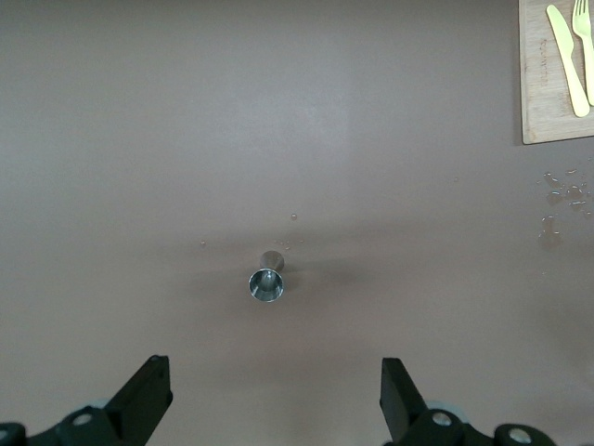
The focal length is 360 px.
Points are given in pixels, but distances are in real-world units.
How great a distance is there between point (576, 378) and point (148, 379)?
0.804 m

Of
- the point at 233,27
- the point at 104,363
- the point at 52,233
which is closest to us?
the point at 233,27

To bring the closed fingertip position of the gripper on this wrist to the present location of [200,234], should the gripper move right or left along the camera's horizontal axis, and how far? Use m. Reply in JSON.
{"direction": "left", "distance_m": 0.154}

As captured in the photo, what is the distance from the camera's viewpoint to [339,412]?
0.658 metres

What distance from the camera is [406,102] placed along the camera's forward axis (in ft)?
1.839

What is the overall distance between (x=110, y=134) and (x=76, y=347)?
372 mm

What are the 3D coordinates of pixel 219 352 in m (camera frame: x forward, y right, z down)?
(0.630, -0.142, 0.220)

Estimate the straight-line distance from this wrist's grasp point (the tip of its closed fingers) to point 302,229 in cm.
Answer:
43.4

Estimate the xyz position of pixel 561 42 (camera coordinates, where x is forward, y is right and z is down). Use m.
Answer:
(0.530, 0.388, -0.274)

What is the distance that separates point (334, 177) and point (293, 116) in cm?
11.4

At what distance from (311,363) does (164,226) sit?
1.140ft

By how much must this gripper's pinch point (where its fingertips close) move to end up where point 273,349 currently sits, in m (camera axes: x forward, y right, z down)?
(0.468, -0.037, 0.153)

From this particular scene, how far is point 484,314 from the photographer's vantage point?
63.0 cm

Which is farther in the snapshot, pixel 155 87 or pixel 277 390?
pixel 277 390

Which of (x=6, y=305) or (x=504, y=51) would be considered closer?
(x=504, y=51)

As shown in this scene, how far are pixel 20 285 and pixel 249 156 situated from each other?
0.442 meters

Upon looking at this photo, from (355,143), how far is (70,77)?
44.9 centimetres

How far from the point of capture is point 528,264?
24.17 inches

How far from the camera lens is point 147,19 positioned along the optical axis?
52.9 cm

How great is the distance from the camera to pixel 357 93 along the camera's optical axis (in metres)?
0.556

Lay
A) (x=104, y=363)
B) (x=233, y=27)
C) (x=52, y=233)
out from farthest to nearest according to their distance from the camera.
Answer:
(x=104, y=363), (x=52, y=233), (x=233, y=27)

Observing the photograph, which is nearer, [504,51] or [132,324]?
[504,51]

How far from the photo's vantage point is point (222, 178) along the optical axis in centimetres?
57.5

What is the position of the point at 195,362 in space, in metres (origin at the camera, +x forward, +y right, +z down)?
(0.633, -0.185, 0.239)

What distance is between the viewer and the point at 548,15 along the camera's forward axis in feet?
1.721

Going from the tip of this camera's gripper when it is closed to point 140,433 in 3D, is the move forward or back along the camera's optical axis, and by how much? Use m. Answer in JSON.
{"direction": "back", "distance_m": 0.034}

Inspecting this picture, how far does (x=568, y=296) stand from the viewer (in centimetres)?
62.7
